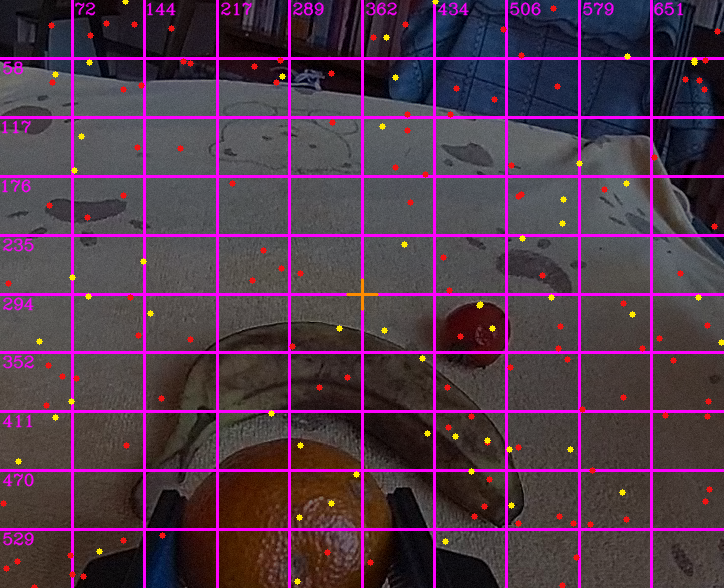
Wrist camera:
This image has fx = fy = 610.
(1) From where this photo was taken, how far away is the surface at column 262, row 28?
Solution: 178.5 cm
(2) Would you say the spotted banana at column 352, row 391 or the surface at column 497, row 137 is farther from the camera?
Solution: the surface at column 497, row 137
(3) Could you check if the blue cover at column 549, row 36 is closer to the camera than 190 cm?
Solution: yep
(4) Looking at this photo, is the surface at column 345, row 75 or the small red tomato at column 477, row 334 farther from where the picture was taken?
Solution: the surface at column 345, row 75
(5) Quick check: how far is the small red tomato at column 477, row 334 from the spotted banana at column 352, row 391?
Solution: 6.8 cm
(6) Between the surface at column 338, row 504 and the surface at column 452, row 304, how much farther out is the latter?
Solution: 18.6 cm
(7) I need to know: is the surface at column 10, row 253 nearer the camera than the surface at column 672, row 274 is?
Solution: yep
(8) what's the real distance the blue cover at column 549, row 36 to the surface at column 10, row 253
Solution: 108.7 cm
